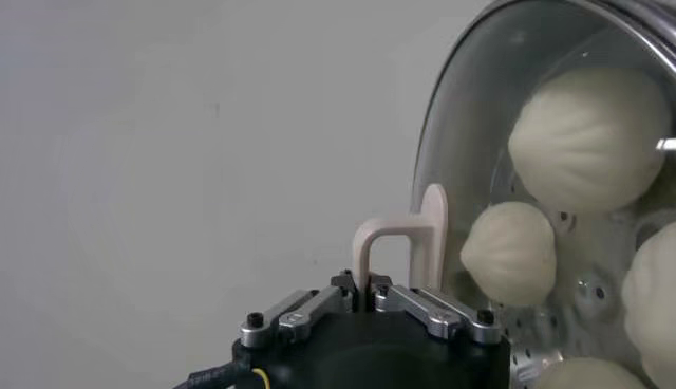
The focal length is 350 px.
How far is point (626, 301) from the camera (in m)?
0.12
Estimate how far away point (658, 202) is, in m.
0.17
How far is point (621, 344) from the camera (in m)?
0.18
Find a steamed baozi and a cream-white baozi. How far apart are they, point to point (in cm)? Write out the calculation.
Steamed baozi: pixel (581, 373), depth ≈ 17.4 cm
Cream-white baozi: pixel (508, 257), depth ≈ 23.3 cm
Offset in the image plane ≈ 5.0 cm
Depth offset = 23.3 - 17.4 = 5.9 cm
Distance = sqrt(offset in the image plane^2 + depth offset^2) = sqrt(5.0^2 + 5.9^2) = 7.7 cm
